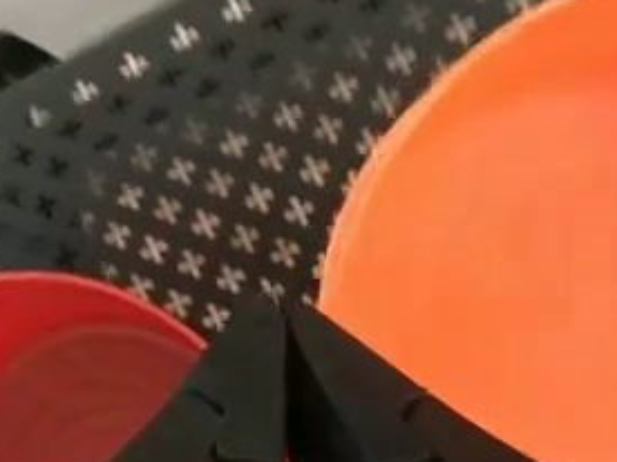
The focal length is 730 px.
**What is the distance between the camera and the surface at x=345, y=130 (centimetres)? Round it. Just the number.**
19

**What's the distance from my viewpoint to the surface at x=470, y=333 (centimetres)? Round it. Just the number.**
14

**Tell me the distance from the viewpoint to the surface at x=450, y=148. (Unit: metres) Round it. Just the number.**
0.14

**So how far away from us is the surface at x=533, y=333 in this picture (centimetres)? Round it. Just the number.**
15

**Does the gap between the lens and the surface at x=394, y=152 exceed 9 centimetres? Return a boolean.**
True

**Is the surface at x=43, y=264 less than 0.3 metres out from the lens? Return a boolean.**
True

